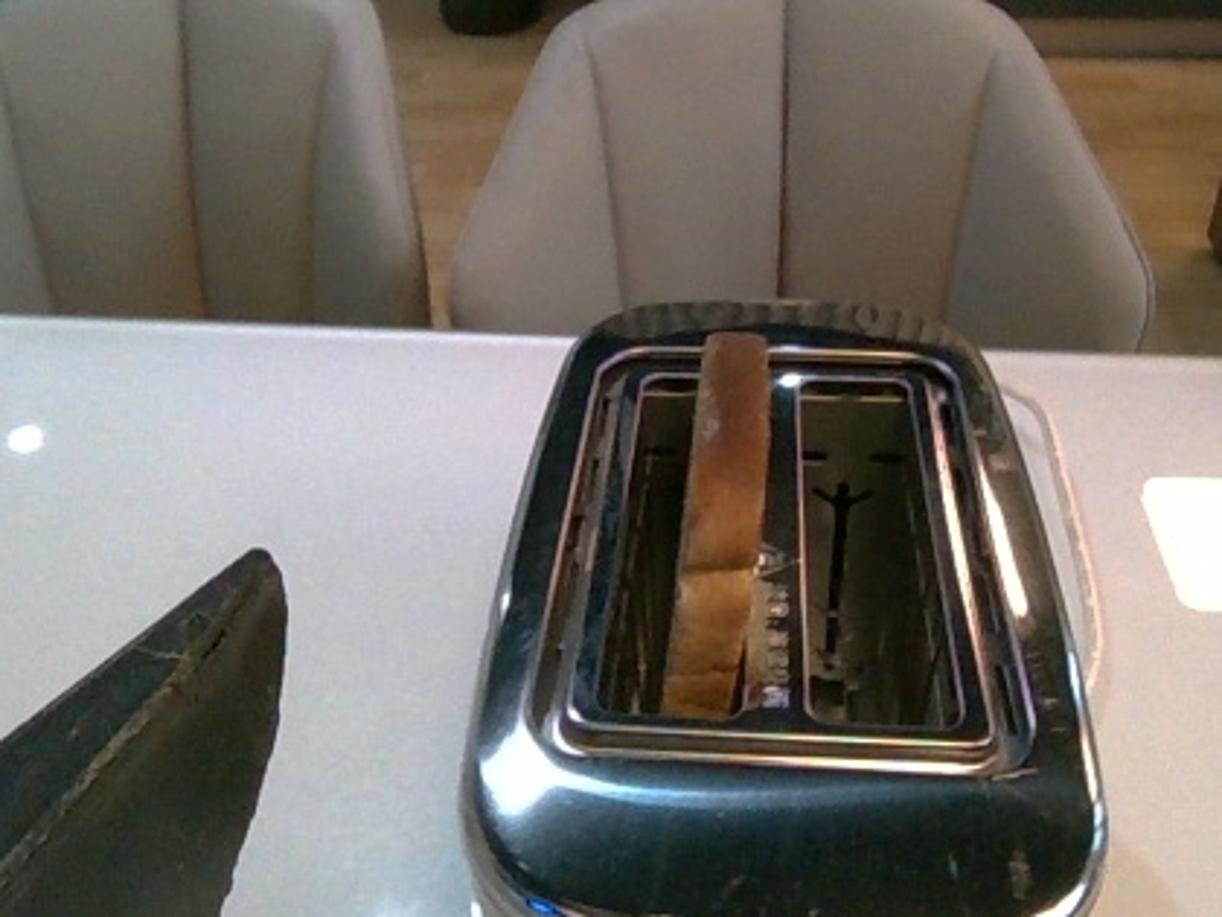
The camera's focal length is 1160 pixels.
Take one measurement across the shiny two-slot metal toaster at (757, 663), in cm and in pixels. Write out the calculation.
True size ≈ 15.0 cm
Edges: (484, 663), (1077, 663)
Size in the image = 1077 − 484 = 593 px
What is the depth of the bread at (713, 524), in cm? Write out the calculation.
True size ≈ 2.0 cm
Edges: (682, 521), (760, 530)
Size in the image = √((760 − 682)² + (530 − 521)²) = 79 px
Depth = focal length × true size ÷ size in the image = 1160 × 2.0 ÷ 79 = 29.4 cm
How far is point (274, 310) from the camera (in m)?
0.982
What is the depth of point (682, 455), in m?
0.412
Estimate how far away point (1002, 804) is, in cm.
25.8
